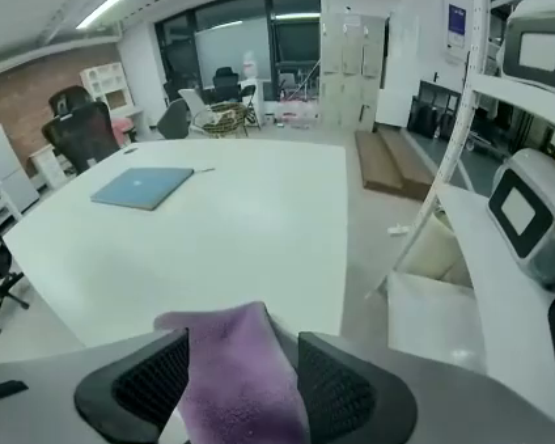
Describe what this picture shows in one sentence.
A gripper holds a soft cloth by a large white table with a flat blue item on it, in an office-like room with chairs, lockers and a white shelf.
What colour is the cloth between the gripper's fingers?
The cloth is purple.
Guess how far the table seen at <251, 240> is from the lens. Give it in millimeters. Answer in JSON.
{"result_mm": 258}
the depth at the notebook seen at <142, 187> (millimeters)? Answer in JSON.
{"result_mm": 351}
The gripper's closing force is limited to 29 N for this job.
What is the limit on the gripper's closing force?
The closing force is limited to 29 N.
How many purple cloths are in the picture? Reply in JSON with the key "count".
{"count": 1}
